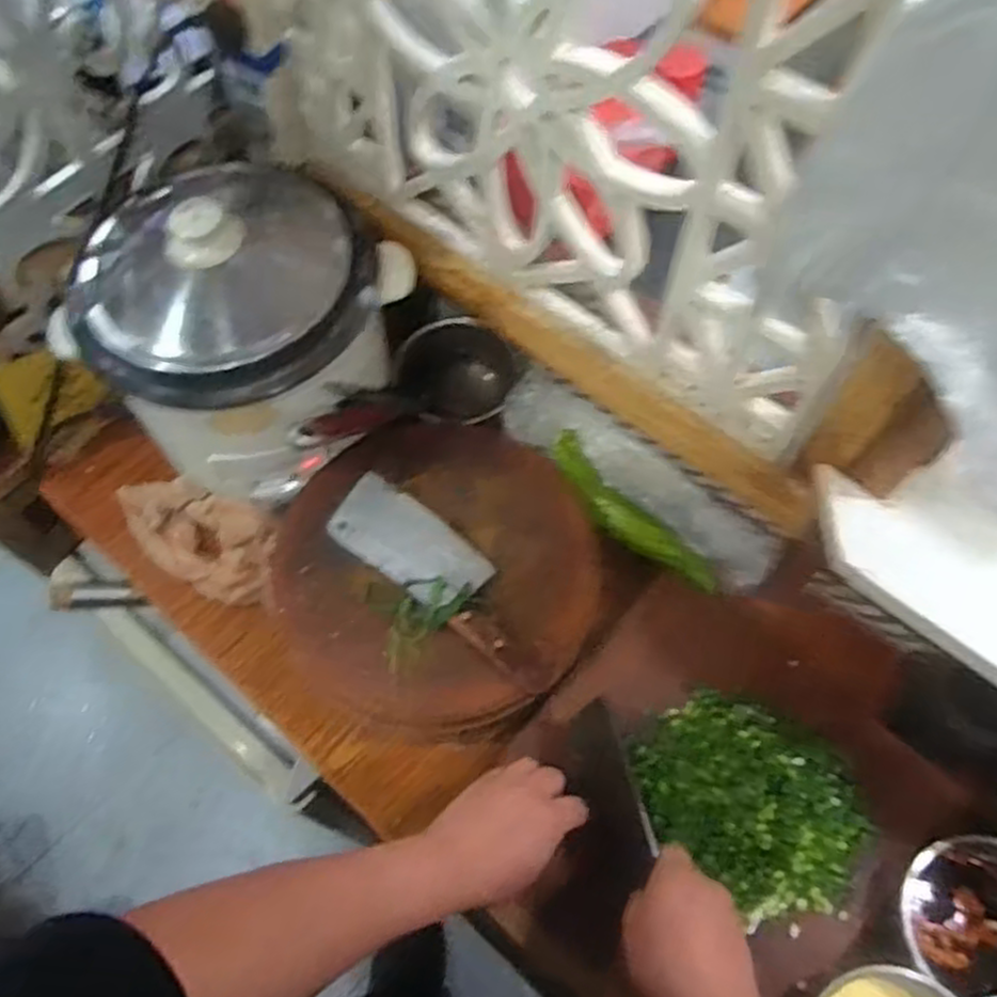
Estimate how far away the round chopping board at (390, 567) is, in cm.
76.5
